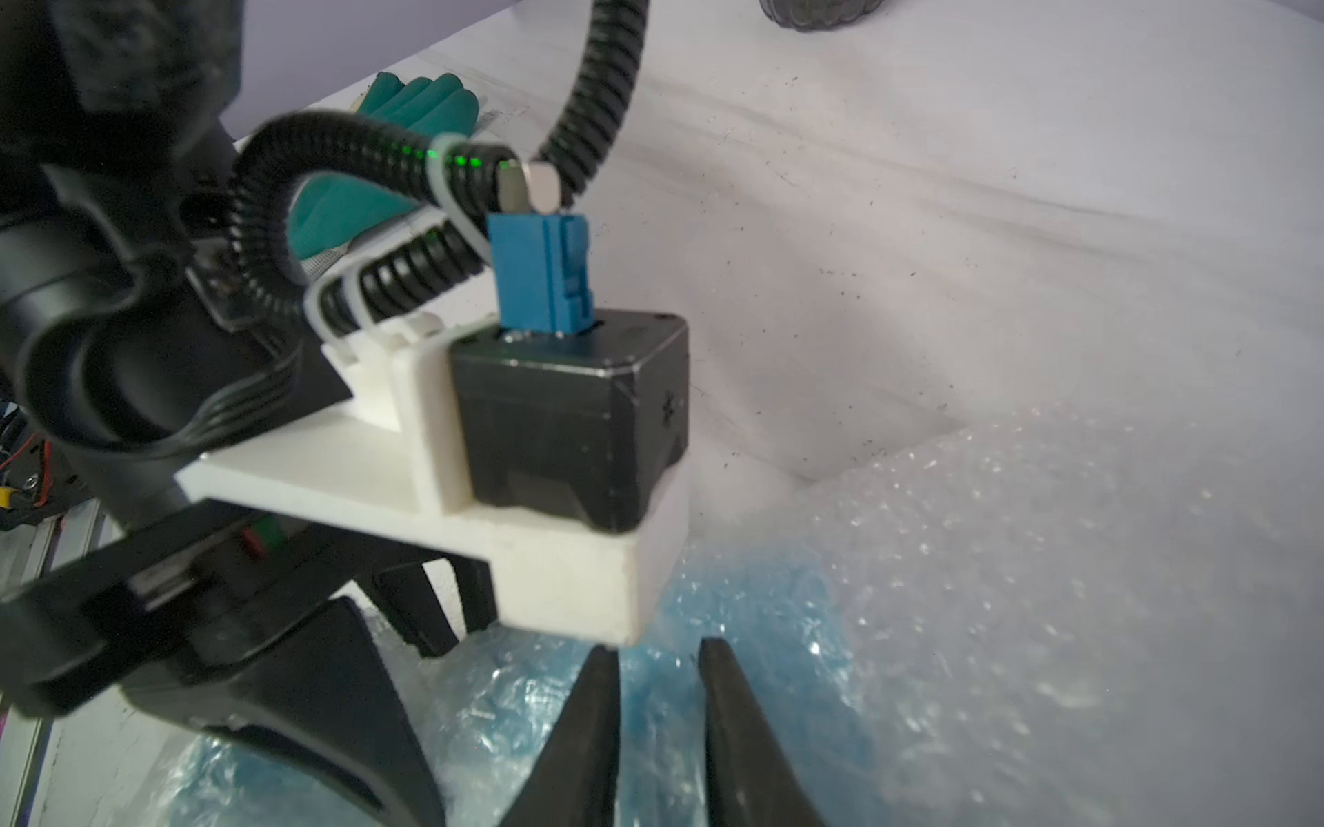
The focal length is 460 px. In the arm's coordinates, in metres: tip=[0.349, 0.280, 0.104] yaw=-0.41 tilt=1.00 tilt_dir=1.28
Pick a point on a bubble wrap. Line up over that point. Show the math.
Bubble wrap: pixel (1110, 632)
Going straight down, the gripper lands at: (655, 670)
Error right in the image: about 0.139 m
Error up in the image: about 0.014 m
Image right, in the arm's axes = (cos(yaw), sin(yaw)) = (cos(-0.41), sin(-0.41)) = (0.917, -0.399)
Image up, in the arm's axes = (-sin(yaw), cos(yaw)) = (0.399, 0.917)
Move = error right * image right + error up * image up = 0.139 * (0.917, -0.399) + 0.014 * (0.399, 0.917) = (0.133, -0.043) m
New position = tip + move = (0.349, 0.280) + (0.133, -0.043) = (0.482, 0.237) m
Distance to move = sqrt(0.133^2 + (-0.043)^2) = 0.140 m
Lined up before moving (within 0.02 m)? 0.140 >= 0.02, so no
